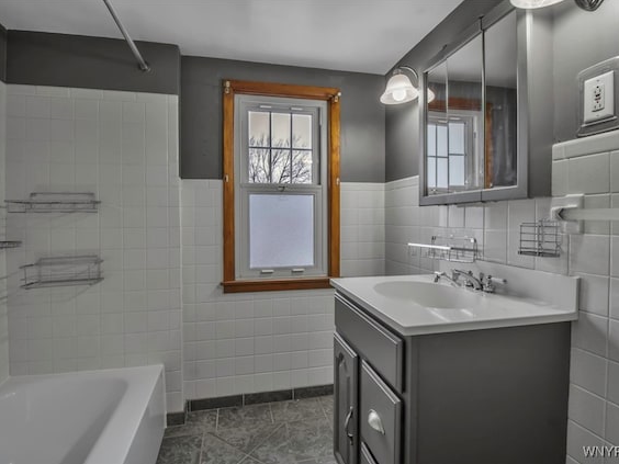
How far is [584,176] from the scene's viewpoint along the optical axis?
3.52 ft

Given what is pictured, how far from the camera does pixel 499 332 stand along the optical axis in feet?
3.40

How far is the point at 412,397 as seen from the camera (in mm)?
971

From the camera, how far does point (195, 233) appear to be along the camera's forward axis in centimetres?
210

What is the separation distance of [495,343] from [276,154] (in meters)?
1.77

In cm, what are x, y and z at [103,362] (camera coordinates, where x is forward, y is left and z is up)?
(189, 124, -79)

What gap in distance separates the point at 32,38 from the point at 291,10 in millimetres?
1504

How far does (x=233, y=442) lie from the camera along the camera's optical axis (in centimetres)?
183

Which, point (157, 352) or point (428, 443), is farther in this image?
point (157, 352)

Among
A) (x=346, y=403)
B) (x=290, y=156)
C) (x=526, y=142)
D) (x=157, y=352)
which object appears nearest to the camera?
(x=526, y=142)

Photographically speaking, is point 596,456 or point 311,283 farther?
point 311,283

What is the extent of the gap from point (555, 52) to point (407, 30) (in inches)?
36.5

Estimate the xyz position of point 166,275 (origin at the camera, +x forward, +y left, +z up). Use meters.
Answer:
(1.97, 0.90, -0.28)

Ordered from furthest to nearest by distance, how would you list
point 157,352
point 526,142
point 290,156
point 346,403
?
point 290,156
point 157,352
point 346,403
point 526,142

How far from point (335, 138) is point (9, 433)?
2496 millimetres

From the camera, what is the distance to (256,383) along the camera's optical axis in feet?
7.25

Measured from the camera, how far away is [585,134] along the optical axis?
1.07 metres

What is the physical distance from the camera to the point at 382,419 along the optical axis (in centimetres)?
111

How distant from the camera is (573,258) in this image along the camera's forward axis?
1.11 metres

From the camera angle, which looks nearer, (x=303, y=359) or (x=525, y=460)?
(x=525, y=460)

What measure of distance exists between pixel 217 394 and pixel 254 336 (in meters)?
0.45

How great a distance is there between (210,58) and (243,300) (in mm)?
1638

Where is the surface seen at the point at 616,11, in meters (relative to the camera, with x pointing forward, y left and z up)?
(0.99, -0.91, 0.66)
